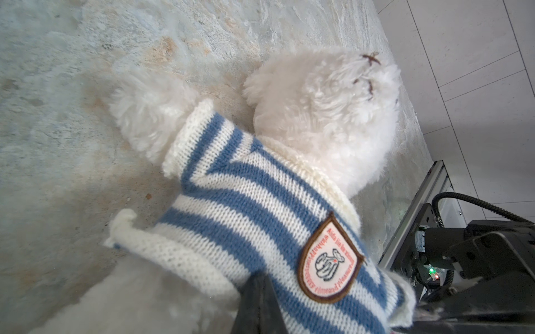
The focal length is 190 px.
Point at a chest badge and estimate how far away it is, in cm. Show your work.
Position in the image: (331, 260)
Endpoints: (305, 293), (350, 239)
Span in pixels = sqrt((350 - 305)**2 + (293 - 239)**2) = 70 px
Physical span ~ 3.6 cm
Depth = focal length * physical span / span in pixels = 190 * 3.6 / 70 = 9.8 cm
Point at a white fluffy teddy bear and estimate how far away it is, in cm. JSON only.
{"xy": [262, 213], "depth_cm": 9.1}
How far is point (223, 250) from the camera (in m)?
0.081
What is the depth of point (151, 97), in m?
0.100
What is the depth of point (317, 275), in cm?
9.2
